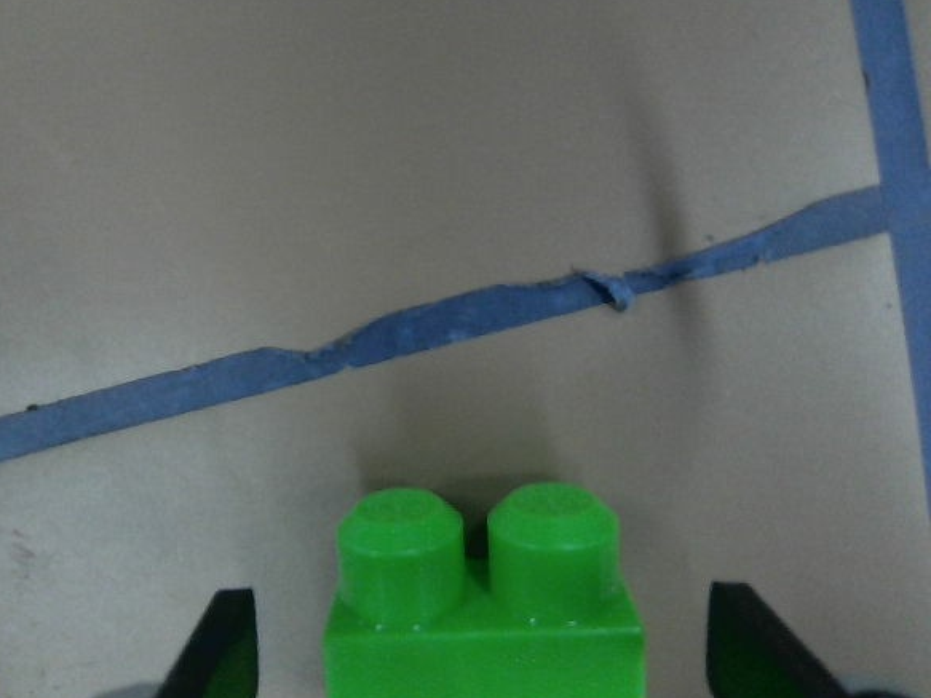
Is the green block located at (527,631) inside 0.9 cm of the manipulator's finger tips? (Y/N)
N
